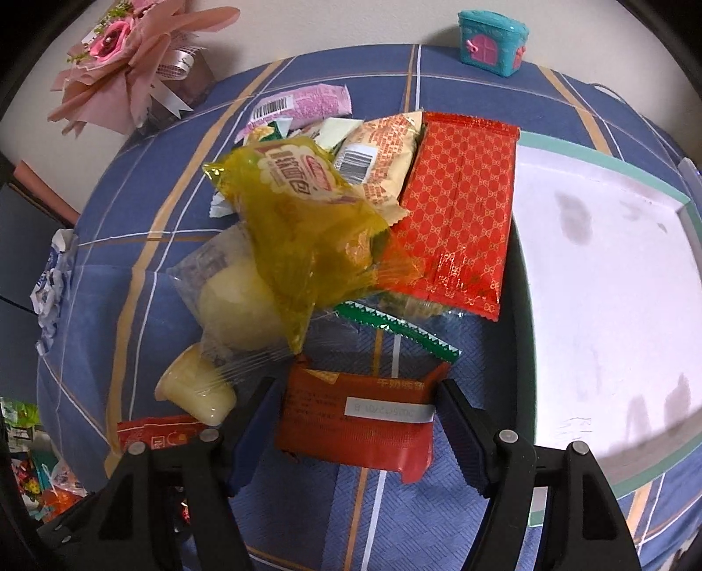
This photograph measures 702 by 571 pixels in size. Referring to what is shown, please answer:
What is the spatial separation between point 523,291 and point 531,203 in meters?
0.081

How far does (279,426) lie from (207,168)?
0.130 meters

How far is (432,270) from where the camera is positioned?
0.374 ft

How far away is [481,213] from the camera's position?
0.368 feet

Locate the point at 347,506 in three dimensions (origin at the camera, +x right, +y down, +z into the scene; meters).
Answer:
(-0.004, 0.103, 0.115)

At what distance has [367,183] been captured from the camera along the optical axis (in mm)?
122

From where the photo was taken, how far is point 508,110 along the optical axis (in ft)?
0.581

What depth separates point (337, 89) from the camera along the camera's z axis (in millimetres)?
186

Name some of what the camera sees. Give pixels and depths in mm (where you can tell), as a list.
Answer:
- brown-red packet (356, 426): 104 mm
- white tray (614, 308)

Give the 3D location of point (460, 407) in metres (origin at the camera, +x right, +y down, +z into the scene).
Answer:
(0.037, 0.035, 0.086)

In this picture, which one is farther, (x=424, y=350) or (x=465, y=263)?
(x=424, y=350)

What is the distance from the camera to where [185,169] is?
0.750ft

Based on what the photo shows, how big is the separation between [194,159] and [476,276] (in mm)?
307

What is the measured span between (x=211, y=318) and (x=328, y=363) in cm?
6.4

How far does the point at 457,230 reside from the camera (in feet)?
0.372

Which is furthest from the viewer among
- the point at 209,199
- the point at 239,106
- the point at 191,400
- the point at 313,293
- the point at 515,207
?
the point at 239,106

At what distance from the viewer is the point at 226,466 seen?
61mm

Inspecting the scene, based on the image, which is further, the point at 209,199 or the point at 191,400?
the point at 209,199
